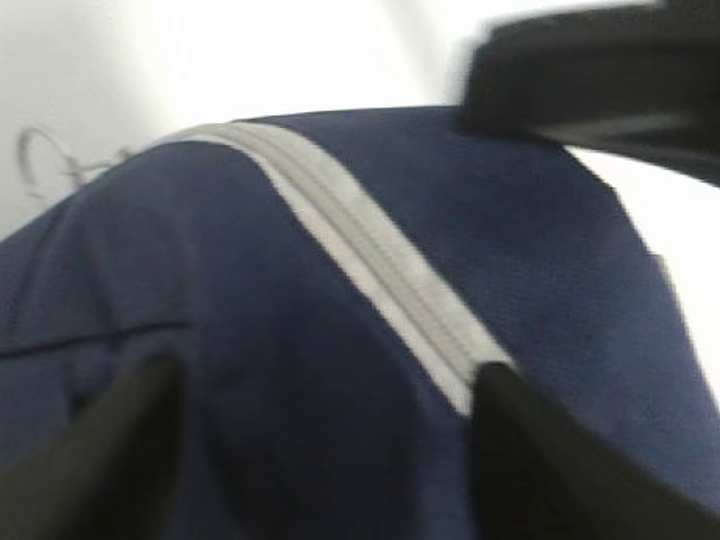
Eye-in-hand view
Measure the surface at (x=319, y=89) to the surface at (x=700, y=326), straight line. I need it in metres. 0.358 meters
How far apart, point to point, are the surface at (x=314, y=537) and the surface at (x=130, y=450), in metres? 0.037 meters
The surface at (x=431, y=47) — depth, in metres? 0.438 meters
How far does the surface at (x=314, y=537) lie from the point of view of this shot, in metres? 0.117 meters
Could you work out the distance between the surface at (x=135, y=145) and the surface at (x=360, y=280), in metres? 0.222 meters
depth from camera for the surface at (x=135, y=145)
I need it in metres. 0.316 meters
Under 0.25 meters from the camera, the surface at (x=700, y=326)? no
